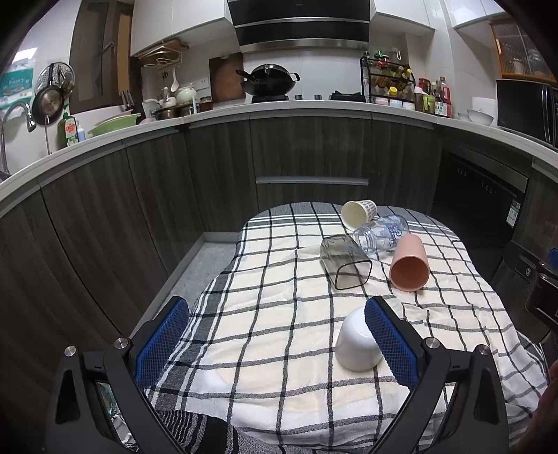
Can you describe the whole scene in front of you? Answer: I'm looking at a kitchen with dark wood-look lower cabinets and a pale countertop that holds cookware, bottles and other kitchen items. In front of me, several cups and a clear plastic bottle are on a checked cloth. The two black jaws of my gripper, with blue pads, reach in from the bottom of the view.
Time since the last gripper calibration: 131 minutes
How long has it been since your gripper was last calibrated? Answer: 131 minutes
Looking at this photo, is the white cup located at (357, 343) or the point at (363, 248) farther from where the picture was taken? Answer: the point at (363, 248)
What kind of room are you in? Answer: I'm in a kitchen.
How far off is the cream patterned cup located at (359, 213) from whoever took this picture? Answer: 19.0 in
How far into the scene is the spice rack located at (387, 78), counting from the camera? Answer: 38.5 in
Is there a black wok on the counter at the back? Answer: Yes, there is.
